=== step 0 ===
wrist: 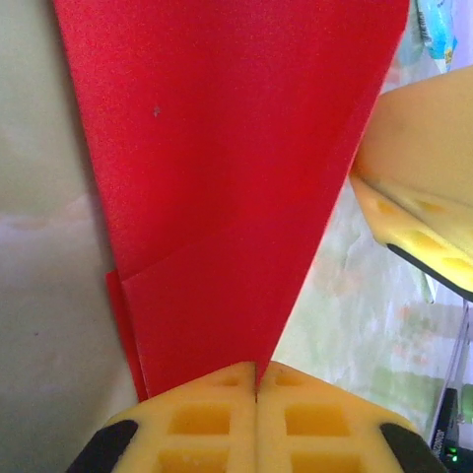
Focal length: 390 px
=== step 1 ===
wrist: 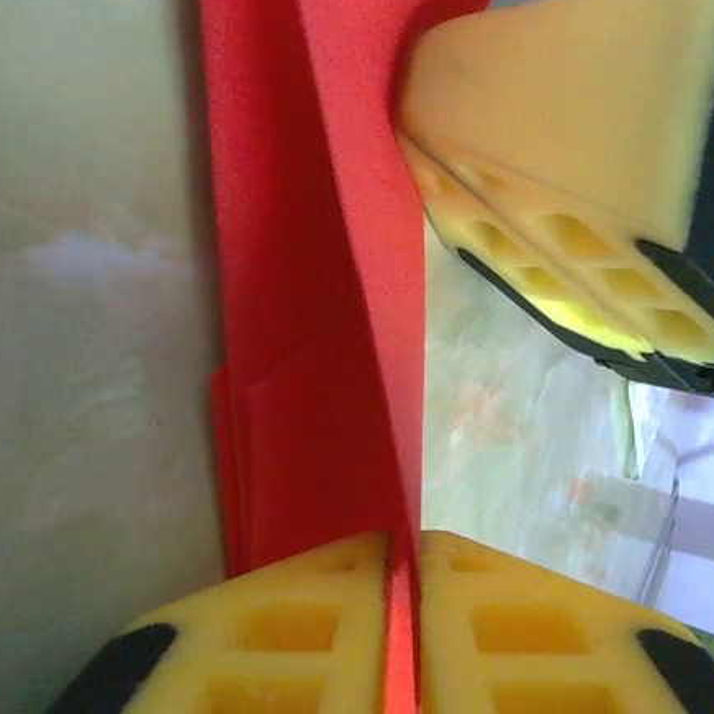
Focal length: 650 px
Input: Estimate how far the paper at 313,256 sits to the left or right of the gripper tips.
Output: left 1.1 cm
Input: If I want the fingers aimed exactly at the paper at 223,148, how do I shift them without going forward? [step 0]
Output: left 0.7 cm, then up 4.9 cm
